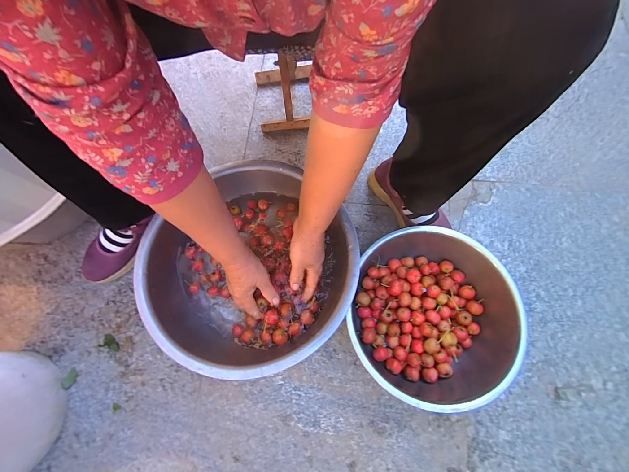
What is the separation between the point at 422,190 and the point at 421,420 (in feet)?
1.40

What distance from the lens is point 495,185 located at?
0.66 meters

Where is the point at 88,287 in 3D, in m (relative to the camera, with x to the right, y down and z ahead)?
(-0.488, 0.112, 0.576)

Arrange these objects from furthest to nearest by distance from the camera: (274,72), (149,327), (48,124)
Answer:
(274,72) → (149,327) → (48,124)

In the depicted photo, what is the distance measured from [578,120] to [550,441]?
811 millimetres

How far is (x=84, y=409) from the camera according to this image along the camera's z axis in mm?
507

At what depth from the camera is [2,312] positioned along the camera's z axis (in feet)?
1.85

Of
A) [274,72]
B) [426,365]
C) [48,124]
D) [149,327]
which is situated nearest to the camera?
[48,124]

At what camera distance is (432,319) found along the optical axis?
51.4cm

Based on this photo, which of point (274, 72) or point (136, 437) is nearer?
point (136, 437)

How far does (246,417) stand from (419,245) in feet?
1.61

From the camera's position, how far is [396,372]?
0.49 m

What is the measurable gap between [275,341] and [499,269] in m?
0.43

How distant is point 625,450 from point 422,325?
0.44 metres

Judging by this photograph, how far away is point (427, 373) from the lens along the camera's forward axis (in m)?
0.49

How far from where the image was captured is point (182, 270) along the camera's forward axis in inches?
21.25

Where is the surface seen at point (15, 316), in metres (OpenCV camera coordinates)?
(-0.629, 0.168, 0.560)

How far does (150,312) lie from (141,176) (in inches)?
10.55

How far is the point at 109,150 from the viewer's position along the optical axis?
260mm

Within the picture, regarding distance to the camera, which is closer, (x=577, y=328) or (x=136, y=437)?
(x=136, y=437)

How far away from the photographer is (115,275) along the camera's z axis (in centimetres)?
56.5

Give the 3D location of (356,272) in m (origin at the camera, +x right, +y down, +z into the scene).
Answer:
(0.072, 0.062, 0.461)

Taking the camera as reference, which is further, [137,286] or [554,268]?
[554,268]
